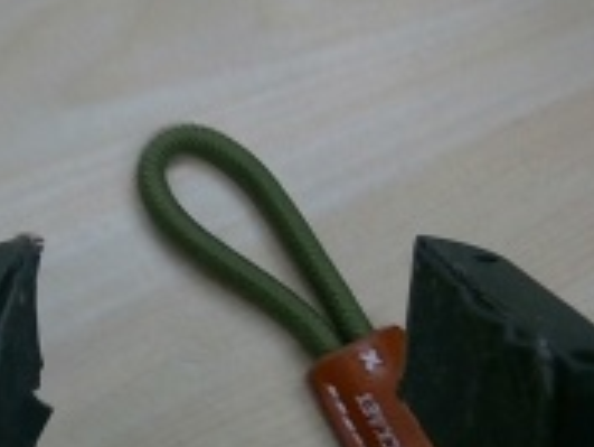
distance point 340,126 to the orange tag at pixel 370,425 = 3.0 inches
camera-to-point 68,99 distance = 6.8 inches
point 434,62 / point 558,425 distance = 5.9 inches
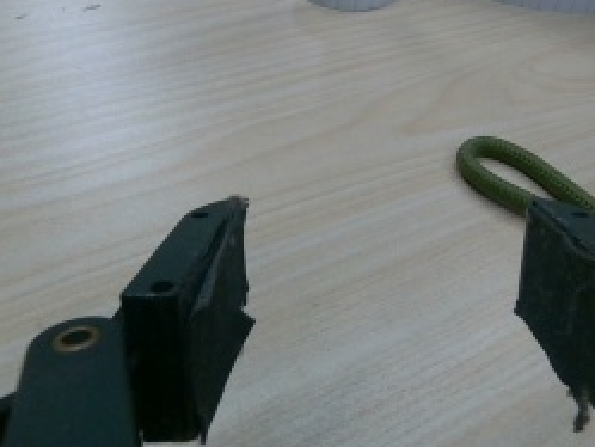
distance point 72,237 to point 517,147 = 6.3 inches
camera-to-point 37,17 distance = 10.1 inches
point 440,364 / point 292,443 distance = 1.7 inches
